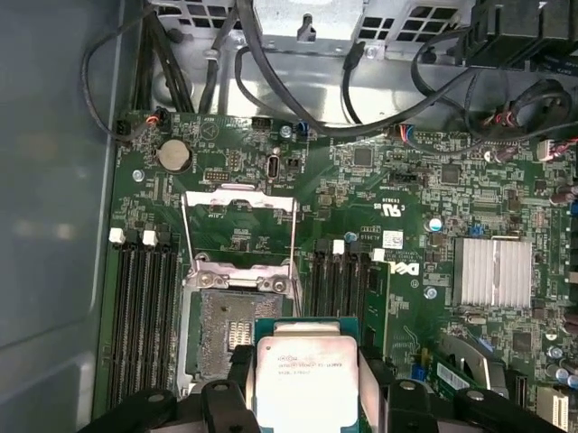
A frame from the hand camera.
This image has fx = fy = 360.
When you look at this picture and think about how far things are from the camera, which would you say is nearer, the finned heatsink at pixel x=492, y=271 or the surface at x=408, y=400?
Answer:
The surface at x=408, y=400.
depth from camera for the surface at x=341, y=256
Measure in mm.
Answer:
Approximately 221 mm.
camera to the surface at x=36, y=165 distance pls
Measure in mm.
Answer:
Approximately 166 mm.
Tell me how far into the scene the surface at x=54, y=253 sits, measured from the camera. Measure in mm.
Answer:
Approximately 184 mm.
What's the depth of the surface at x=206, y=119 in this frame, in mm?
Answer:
Approximately 237 mm.
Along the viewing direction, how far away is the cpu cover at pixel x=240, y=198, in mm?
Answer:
Approximately 230 mm.
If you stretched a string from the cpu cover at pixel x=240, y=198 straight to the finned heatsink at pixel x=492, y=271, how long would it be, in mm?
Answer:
Approximately 163 mm.
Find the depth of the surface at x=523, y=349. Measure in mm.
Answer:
Approximately 228 mm.
